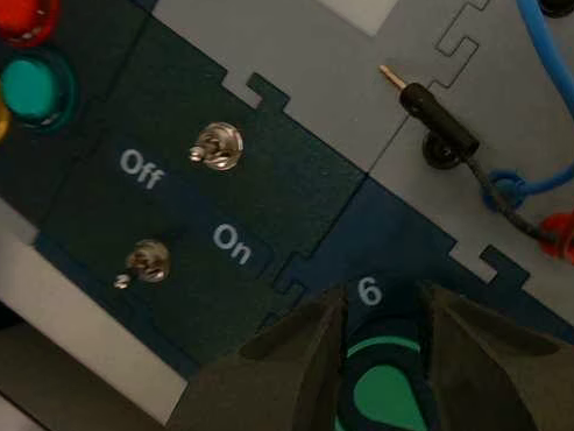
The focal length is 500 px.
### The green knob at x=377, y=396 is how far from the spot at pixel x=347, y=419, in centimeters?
1.4 centimeters.

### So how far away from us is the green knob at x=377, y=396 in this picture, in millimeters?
154 millimeters.

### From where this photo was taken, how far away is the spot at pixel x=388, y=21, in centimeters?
16.1 centimeters.

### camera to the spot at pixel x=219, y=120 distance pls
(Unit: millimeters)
187 millimeters.

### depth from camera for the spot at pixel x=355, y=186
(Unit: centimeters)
17.1 centimeters.

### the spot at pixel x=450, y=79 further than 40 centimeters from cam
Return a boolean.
False

